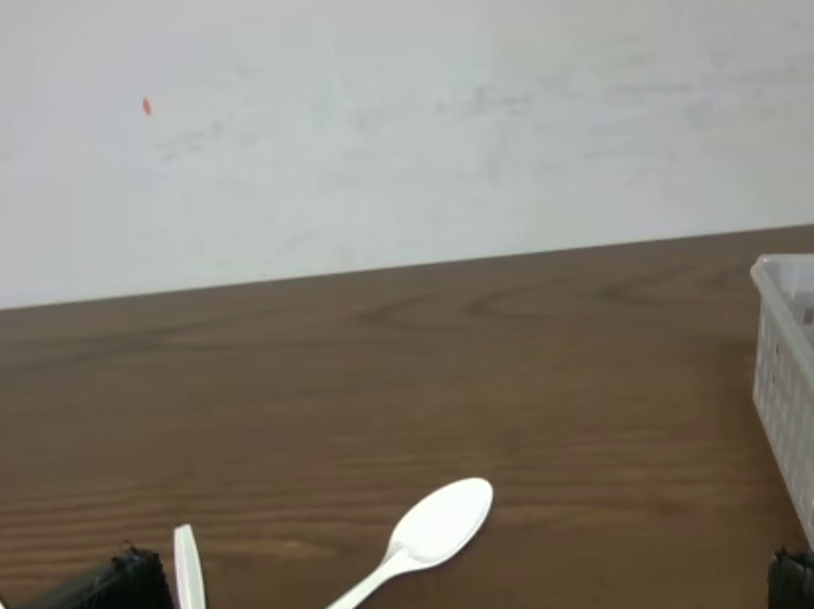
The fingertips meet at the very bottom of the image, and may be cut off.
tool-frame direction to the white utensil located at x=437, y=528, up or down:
down
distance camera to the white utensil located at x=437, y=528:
31.6 cm
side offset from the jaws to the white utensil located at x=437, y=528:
1.2 cm left
